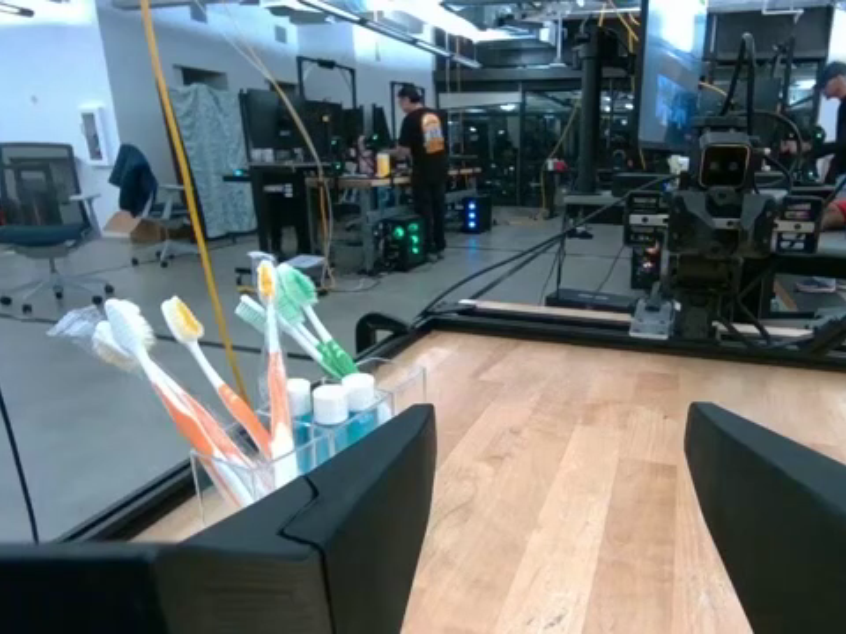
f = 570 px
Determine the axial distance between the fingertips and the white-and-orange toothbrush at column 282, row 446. 21.5 cm
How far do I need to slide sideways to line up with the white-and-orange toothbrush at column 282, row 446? Left 15.2 cm
